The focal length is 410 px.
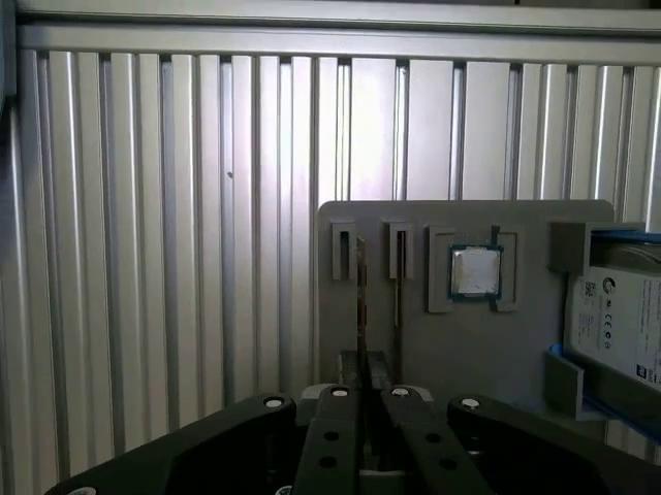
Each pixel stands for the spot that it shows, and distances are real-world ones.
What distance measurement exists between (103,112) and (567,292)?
13.34 inches

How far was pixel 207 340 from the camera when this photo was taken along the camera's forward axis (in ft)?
0.939

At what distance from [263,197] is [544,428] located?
222mm

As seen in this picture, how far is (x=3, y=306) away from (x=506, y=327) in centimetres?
34.9

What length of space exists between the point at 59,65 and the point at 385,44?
215mm

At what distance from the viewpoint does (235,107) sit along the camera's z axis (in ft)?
0.891

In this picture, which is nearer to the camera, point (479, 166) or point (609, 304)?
point (609, 304)

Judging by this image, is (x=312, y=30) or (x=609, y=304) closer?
(x=609, y=304)

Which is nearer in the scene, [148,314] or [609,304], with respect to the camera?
[609,304]

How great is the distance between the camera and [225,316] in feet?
0.937

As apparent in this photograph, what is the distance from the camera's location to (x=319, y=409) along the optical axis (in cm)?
10.5

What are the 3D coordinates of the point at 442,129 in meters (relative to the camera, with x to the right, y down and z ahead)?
(0.076, -0.084, 0.277)

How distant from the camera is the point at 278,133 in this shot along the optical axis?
0.899 ft

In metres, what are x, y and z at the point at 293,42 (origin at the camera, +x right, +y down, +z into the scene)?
(-0.025, -0.139, 0.268)

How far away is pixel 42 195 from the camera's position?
0.272 metres

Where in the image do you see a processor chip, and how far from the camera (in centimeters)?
(475, 274), 26.7 centimeters

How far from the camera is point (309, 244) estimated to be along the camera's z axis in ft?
0.922

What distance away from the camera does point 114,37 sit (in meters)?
0.264
